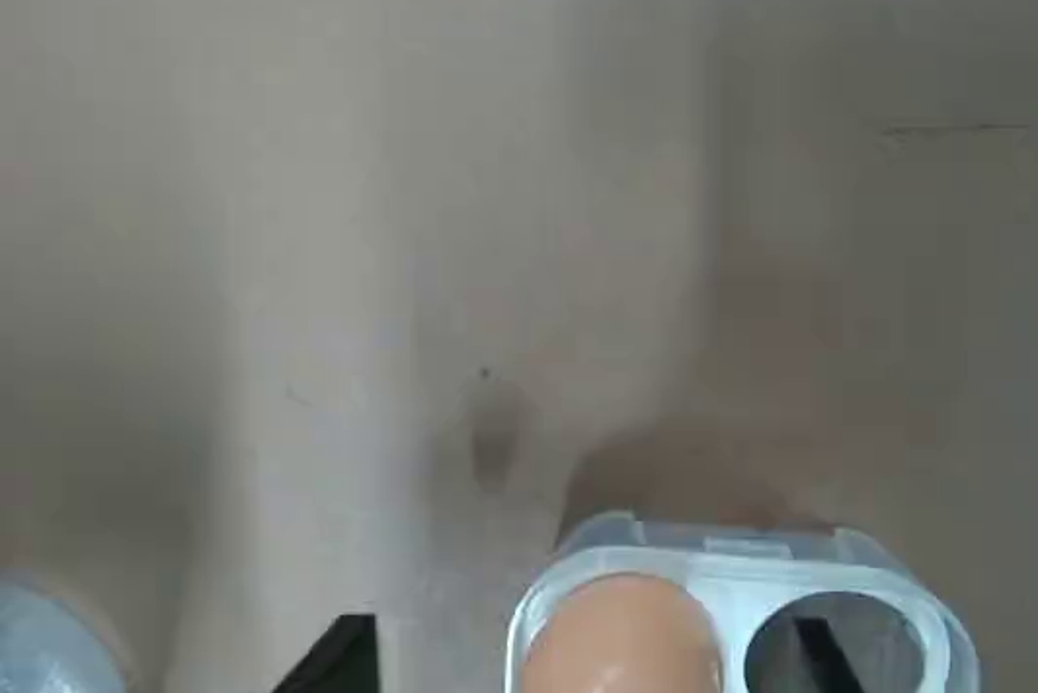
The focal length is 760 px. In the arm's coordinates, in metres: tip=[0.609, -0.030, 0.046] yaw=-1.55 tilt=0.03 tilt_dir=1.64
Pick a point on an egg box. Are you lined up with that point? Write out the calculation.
Egg box: pixel (752, 576)
Spot straight below the gripper: (588, 632)
Offset right in the image ~ 0.035 m
Offset up in the image ~ 0.007 m
Image right, in the arm's axes = (cos(yaw), sin(yaw)) = (cos(-1.55), sin(-1.55)) = (0.021, -1.000)
Image up, in the arm's axes = (-sin(yaw), cos(yaw)) = (1.000, 0.021)
Move = offset right * image right + offset up * image up = 0.035 * (0.021, -1.000) + 0.007 * (1.000, 0.021) = (0.008, -0.035) m
Target = tip + move = (0.609, -0.030) + (0.008, -0.035) = (0.617, -0.065) m
Distance to move = sqrt(0.008**2 + (-0.035)**2) = 0.036 m
Lined up (within 0.02 m)? 0.036 >= 0.02, so no
